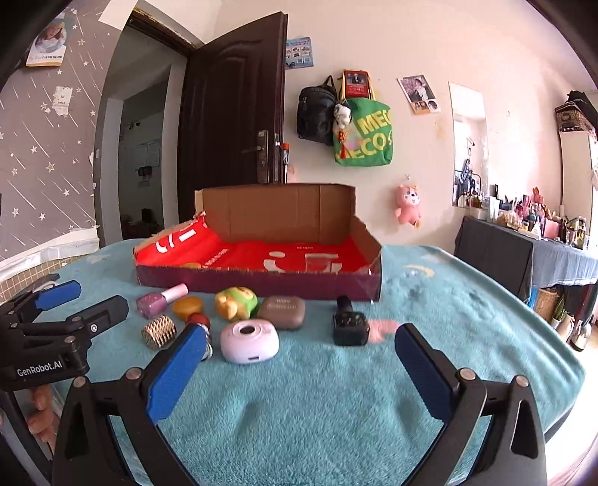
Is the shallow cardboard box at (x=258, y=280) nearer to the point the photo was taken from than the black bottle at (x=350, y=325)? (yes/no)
no

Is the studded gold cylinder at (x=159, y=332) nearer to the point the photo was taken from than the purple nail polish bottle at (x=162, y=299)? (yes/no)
yes

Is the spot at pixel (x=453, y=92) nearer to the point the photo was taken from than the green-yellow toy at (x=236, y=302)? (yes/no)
no

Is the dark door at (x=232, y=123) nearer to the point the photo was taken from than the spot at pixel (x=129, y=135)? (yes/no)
yes

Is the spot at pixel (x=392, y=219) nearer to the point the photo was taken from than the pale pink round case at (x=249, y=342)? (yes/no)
no

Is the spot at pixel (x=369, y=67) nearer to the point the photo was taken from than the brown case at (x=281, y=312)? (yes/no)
no

